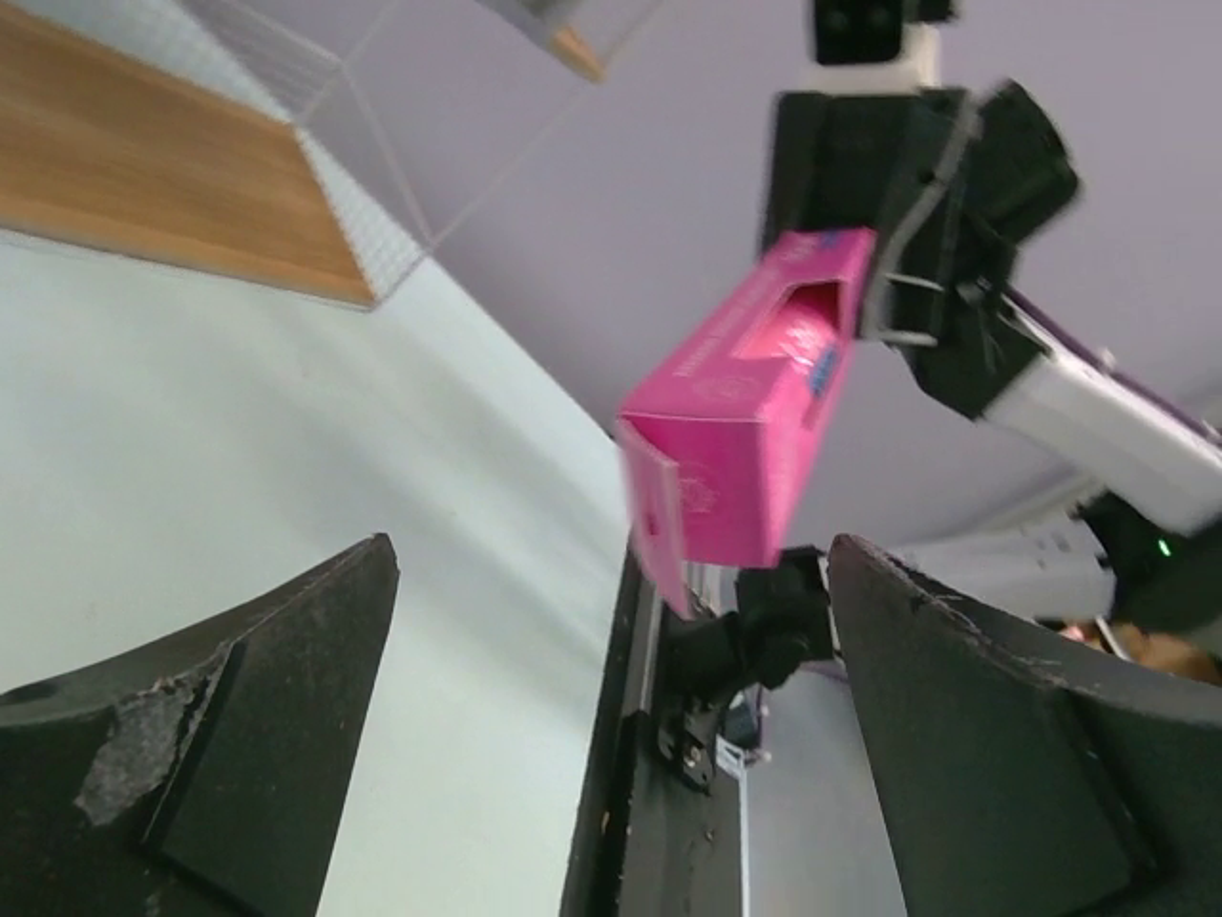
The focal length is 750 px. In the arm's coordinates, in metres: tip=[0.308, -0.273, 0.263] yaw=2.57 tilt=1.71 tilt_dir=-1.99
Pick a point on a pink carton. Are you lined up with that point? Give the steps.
Pink carton: at (722, 428)
Going straight down, the gripper lands at: (89, 910)
Gap right in the image: about 0.001 m
Gap up in the image: about 0.014 m
Image right, in the arm's axes = (cos(yaw), sin(yaw)) = (cos(2.57), sin(2.57)) = (-0.841, 0.541)
Image up, in the arm's axes = (-sin(yaw), cos(yaw)) = (-0.541, -0.841)
Move = gap right * image right + gap up * image up = 0.001 * (-0.841, 0.541) + 0.014 * (-0.541, -0.841) = (-0.008, -0.011) m
Target = tip + move = (0.308, -0.273) + (-0.008, -0.011) = (0.300, -0.284) m
Length of the move = sqrt((-0.008)^2 + (-0.011)^2) = 0.014 m
Lined up (within 0.02 m)? 0.014 < 0.02, so yes
